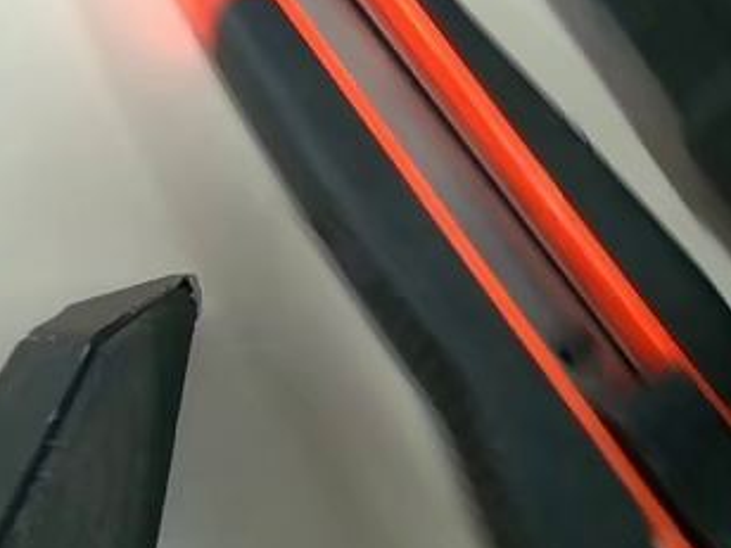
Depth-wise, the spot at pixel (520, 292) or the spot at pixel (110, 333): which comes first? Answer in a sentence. The spot at pixel (110, 333) is closest.
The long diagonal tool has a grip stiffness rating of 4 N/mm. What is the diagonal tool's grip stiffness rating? Its grip stiffness rating is 4 N/mm.
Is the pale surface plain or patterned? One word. Plain
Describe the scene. A black and orange tool, which looks like a utility knife, lies diagonally on a pale surface. A dark, angular gripper finger reaches in from the lower left. Another dark shape is partly visible in the upper right corner.
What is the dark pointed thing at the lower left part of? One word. Gripper
